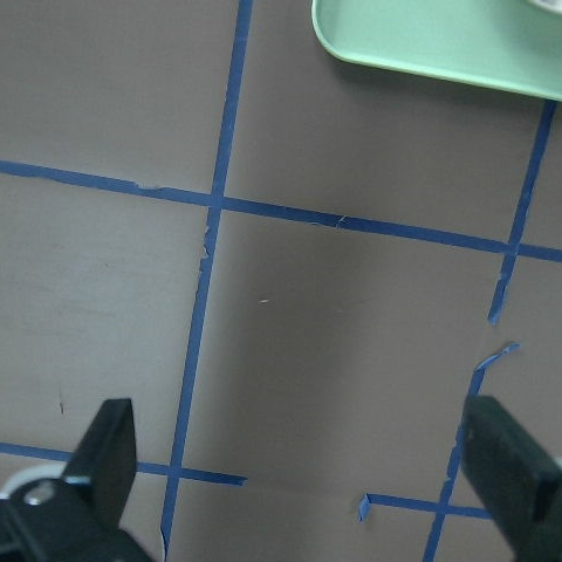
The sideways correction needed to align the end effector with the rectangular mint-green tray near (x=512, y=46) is 16.8 centimetres right.
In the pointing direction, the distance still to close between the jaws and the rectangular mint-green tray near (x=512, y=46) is 28.1 centimetres.
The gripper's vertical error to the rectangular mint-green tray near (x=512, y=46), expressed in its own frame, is 15.5 centimetres up.
